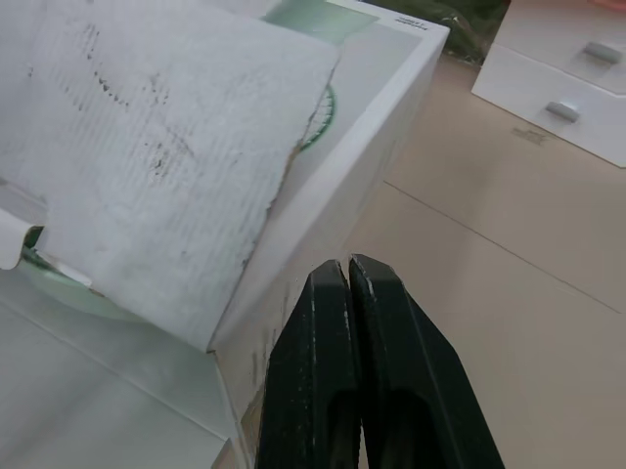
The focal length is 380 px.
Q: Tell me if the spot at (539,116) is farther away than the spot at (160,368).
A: yes
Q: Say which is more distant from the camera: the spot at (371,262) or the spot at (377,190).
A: the spot at (377,190)
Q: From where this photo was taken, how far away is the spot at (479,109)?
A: 34.3 centimetres
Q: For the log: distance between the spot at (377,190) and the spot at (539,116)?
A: 19.3 centimetres
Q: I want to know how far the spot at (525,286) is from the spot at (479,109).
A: 19.5 centimetres
